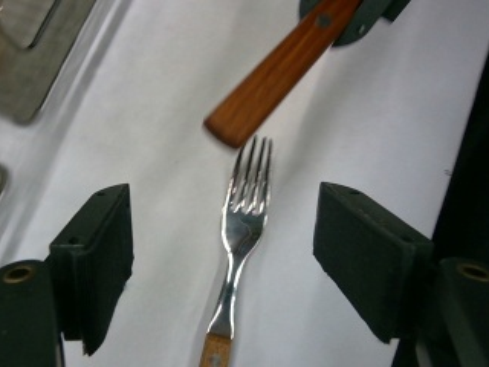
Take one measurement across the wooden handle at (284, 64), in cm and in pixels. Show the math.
Real size: about 1.4 cm
Edge pixels: (271, 52), (299, 79)
Apparent size = sqrt((299 - 271)^2 + (79 - 52)^2) = 39 px
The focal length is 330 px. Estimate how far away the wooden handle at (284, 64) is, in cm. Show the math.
Depth = focal length * real size / apparent size = 330 * 1.4 / 39 = 11.8 cm
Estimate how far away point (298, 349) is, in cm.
16.9
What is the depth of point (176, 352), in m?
0.174
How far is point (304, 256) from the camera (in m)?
0.178
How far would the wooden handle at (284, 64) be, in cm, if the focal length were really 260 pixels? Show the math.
Depth = focal length * real size / apparent size = 260 * 1.4 / 39 = 9.3 cm
